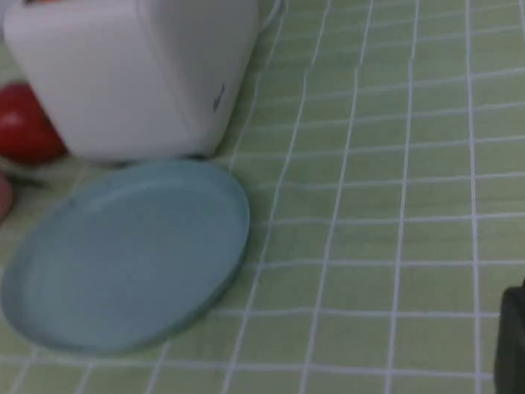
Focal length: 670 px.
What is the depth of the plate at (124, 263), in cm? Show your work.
True span ≈ 18.4 cm
Opposite edges: (12, 327), (245, 194)
Apparent span = √((245 − 12)² + (327 − 194)²) = 268 px
Depth = focal length × true span / apparent span = 670 × 18.4 / 268 = 46.0 cm
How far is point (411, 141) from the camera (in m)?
0.52
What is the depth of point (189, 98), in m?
0.51
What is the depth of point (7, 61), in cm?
84.7
